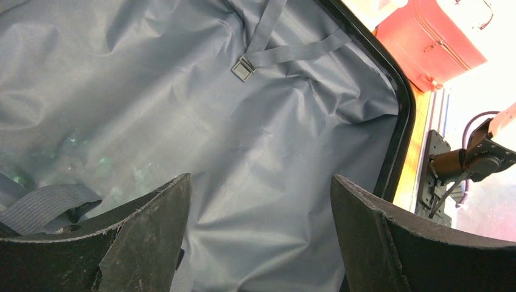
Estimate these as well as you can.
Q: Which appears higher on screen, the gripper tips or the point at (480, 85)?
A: The point at (480, 85)
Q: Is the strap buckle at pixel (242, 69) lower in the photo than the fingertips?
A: No
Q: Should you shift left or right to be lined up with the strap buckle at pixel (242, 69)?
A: Left
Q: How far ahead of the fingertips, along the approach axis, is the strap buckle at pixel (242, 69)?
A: 247 mm
